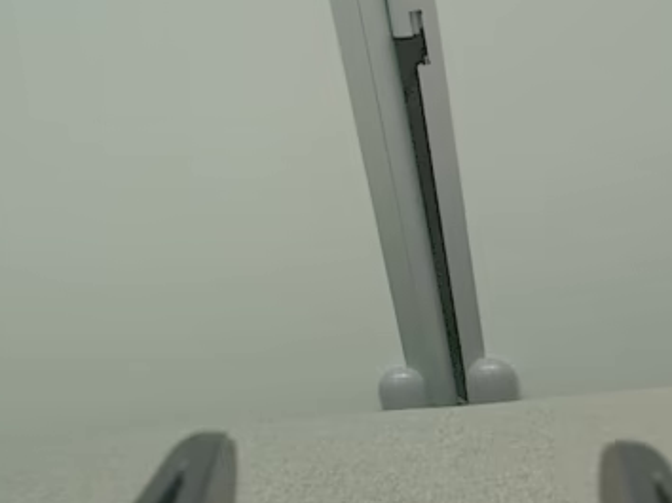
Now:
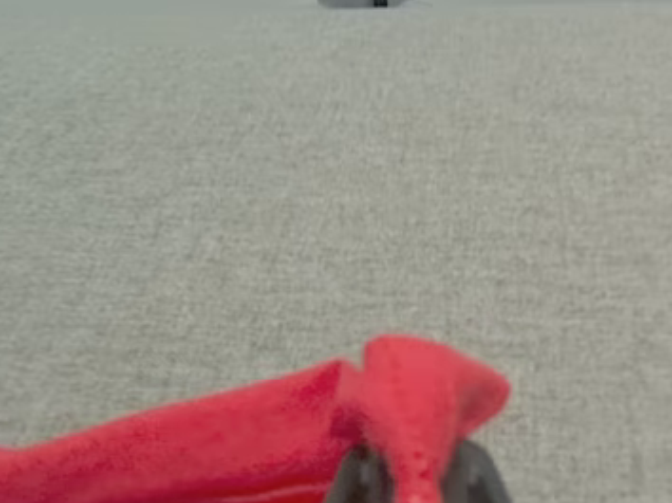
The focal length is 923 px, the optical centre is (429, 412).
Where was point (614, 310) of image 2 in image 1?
out of view
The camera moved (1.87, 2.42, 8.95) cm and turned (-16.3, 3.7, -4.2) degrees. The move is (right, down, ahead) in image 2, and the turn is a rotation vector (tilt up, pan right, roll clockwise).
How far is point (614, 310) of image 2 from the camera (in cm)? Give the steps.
In image 1: out of view, so can't triangulate
Depth by eye ≈ 18.3 cm
